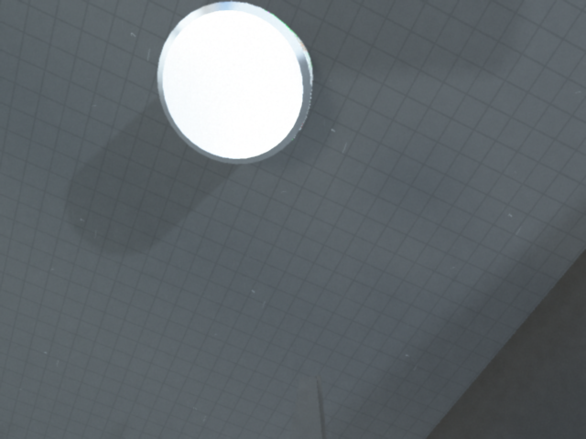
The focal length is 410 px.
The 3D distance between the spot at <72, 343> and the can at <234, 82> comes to 33.2 cm.
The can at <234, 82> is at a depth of 19.0 cm.
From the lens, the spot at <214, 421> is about 42.5 cm away.
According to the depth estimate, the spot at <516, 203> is 32.0 cm from the camera.
